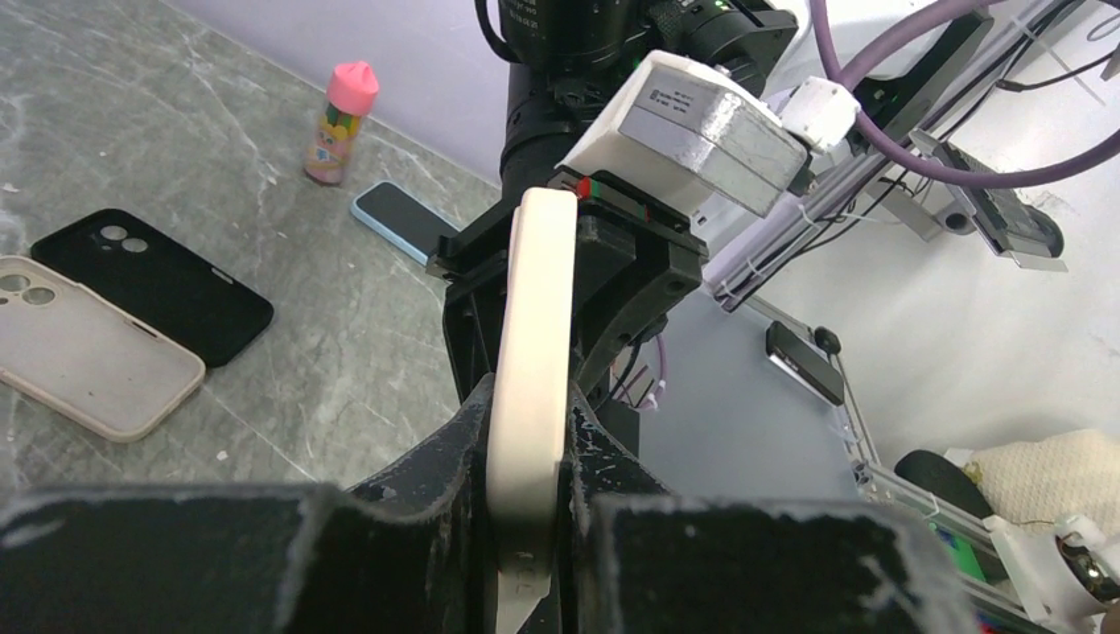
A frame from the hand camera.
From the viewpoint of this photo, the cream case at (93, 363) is 37.5 cm away.
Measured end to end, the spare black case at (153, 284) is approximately 15.6 cm.
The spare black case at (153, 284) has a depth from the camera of 43.0 cm.
